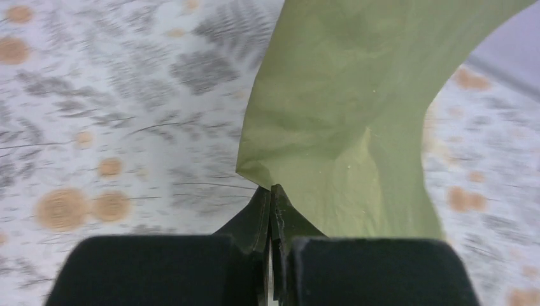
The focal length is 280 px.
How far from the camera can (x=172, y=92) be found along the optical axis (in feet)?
0.999

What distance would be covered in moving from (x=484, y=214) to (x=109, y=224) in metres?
0.516

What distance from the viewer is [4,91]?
256 millimetres

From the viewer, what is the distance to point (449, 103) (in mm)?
438

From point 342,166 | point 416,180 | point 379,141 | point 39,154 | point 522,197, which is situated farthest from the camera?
point 522,197

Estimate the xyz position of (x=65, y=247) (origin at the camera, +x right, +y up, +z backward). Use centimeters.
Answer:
(-19.2, -8.4, -25.3)

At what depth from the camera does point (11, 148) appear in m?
0.251

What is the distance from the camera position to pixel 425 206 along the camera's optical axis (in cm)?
39.0

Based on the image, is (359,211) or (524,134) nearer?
(359,211)

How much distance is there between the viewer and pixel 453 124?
17.08 inches

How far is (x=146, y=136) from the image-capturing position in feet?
0.949

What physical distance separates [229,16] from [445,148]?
1.205 feet

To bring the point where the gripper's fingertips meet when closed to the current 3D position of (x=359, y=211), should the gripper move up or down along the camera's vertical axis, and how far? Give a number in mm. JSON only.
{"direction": "down", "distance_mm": 49}

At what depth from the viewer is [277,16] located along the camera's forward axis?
1.187ft

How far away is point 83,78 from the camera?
27.9 centimetres

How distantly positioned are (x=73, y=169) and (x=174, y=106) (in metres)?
0.115

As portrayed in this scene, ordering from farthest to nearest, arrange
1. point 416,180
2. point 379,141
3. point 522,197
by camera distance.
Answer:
point 522,197, point 416,180, point 379,141

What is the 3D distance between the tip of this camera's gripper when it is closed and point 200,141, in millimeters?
179

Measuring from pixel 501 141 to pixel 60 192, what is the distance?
2.067ft

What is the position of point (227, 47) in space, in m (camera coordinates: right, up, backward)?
(-0.055, 0.132, -0.334)

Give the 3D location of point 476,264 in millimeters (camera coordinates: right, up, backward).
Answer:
(301, -159, -402)

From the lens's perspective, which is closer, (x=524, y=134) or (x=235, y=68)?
(x=235, y=68)

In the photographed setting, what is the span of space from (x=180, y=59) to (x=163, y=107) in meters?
0.060

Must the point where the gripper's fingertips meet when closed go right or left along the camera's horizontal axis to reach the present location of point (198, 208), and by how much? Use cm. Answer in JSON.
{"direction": "left", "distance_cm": 7.9}

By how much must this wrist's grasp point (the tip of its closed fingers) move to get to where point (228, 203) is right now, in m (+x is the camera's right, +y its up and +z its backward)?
(-0.048, -0.034, -0.156)

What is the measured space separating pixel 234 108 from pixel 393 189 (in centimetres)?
23.2

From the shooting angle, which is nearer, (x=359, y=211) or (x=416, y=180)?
(x=359, y=211)
